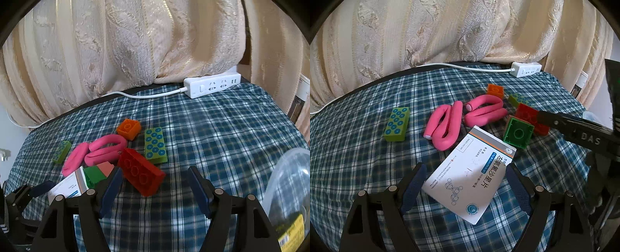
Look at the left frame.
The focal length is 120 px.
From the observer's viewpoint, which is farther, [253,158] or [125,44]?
[125,44]

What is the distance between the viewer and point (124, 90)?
1.196ft

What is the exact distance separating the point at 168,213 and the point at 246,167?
121 mm

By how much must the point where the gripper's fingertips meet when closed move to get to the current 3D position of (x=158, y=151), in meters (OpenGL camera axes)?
(0.003, 0.016, -0.036)

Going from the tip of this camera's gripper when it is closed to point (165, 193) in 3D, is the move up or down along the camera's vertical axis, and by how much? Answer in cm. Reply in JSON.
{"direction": "down", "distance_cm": 3.4}

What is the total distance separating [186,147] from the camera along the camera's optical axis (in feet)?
0.58

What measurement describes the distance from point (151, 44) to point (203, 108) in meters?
0.19

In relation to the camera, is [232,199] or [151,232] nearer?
[232,199]

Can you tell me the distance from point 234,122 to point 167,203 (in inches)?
7.12

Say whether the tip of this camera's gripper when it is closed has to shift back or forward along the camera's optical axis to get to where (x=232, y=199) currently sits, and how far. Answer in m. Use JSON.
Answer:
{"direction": "back", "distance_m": 0.063}

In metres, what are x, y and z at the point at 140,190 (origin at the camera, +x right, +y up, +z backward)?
(-0.018, -0.062, -0.129)

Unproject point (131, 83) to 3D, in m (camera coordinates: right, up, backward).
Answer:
(-0.073, 0.160, -0.332)

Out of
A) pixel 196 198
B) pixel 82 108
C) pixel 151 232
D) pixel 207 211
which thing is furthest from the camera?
pixel 82 108

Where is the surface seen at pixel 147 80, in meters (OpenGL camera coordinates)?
(-0.024, 0.157, -0.308)

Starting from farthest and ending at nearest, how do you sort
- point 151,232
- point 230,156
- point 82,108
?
point 82,108, point 230,156, point 151,232

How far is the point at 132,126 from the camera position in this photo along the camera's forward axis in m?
0.21

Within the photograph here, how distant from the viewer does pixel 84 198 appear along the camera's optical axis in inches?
2.49

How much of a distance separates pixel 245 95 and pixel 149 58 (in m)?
0.27

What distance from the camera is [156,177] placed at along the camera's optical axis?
0.12m

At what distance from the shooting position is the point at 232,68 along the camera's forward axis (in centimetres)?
31.6

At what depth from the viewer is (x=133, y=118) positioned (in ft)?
0.83

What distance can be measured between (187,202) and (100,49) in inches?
16.01

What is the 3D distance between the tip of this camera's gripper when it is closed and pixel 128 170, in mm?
38

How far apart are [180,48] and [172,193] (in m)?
0.36

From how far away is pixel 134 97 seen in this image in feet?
1.00

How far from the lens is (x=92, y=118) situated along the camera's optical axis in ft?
0.98

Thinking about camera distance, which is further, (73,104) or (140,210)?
(73,104)
